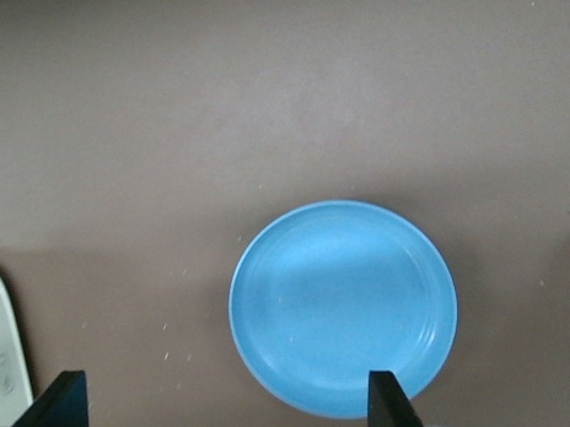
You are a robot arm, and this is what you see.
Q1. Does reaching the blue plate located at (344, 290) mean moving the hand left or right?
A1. right

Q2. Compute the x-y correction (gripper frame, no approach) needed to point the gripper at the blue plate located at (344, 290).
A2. right: 3.4 in and down: 1.7 in

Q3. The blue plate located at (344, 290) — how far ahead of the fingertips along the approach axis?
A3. 10.4 in

